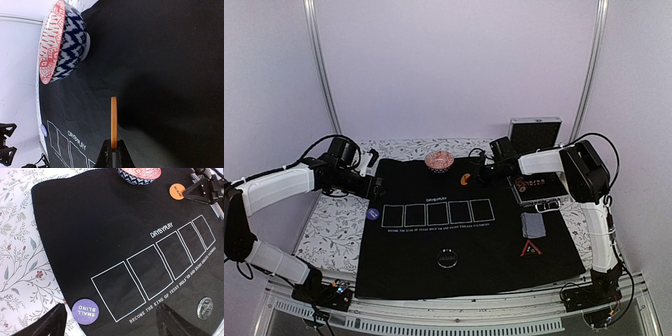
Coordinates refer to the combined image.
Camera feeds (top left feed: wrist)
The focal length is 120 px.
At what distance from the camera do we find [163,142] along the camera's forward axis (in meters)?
0.085

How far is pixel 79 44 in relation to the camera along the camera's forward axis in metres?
0.121

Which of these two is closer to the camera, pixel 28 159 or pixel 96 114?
pixel 96 114

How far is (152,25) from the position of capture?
0.092 meters

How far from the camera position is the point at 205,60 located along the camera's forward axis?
2.50 inches

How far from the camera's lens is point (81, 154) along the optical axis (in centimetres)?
18.7

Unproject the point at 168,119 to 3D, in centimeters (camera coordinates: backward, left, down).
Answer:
(-8.4, -4.3, 2.8)

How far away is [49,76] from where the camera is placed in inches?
6.12

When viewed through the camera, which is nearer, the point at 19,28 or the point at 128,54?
the point at 128,54

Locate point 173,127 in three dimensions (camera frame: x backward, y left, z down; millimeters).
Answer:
(-80, -47, 34)

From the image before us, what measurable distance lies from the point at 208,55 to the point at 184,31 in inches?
1.02

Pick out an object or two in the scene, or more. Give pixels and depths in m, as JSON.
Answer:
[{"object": "orange button", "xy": [114, 116], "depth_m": 0.081}, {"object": "mat", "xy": [157, 70], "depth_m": 0.091}]

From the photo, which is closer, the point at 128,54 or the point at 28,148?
the point at 128,54

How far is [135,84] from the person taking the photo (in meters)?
0.107

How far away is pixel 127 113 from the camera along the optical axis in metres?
0.113

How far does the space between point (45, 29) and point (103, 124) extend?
0.597 ft

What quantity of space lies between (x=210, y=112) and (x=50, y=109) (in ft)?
1.128

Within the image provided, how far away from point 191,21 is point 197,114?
68 millimetres
